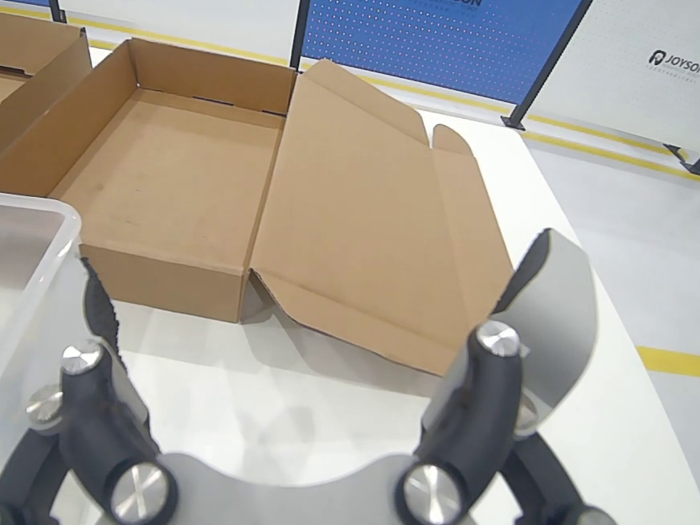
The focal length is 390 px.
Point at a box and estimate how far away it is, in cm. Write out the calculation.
Position in the image: (204, 171)
Endpoints: (23, 134), (504, 245)
Size in pixels = √((504 - 23)² + (245 - 134)²) = 494 px
Real size ≈ 48.2 cm
Distance from the camera = focal length × real size / size in pixels = 390 × 48.2 / 494 = 38.1 cm
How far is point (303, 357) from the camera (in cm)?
29.8
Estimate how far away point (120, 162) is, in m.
0.41
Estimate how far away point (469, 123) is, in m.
0.59
